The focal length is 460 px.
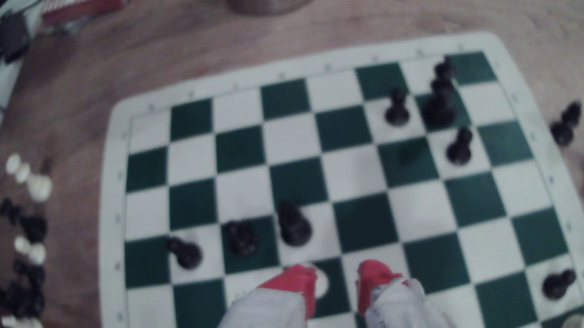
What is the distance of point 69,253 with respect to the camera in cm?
28.1

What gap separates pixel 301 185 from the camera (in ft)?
0.914

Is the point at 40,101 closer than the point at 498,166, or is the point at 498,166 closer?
the point at 498,166

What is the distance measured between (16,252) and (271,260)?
0.687 ft

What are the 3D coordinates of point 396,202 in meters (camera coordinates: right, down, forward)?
(0.062, 0.022, 0.265)

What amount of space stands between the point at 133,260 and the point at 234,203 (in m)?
0.077

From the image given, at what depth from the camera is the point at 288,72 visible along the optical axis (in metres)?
0.318

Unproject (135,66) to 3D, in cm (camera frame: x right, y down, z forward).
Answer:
(-12.9, -8.1, 34.6)

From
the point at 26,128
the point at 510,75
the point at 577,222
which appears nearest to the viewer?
the point at 577,222

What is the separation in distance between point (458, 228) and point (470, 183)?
30 millimetres

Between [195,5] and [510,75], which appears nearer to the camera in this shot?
[510,75]

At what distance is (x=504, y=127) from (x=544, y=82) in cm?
6.0

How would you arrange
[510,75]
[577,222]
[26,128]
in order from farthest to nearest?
[26,128], [510,75], [577,222]

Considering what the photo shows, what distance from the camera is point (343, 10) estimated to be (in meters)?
0.339

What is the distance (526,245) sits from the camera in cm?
24.0

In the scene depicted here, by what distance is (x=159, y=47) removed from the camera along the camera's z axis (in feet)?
1.151

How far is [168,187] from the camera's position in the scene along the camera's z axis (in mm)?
291

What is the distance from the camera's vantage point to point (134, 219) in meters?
0.285

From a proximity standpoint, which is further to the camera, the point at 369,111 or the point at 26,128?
the point at 26,128

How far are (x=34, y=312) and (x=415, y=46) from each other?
1.115ft

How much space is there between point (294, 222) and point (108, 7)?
29.5cm

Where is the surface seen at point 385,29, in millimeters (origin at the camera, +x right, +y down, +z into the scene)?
(69, -102, 325)

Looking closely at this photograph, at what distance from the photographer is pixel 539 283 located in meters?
0.228
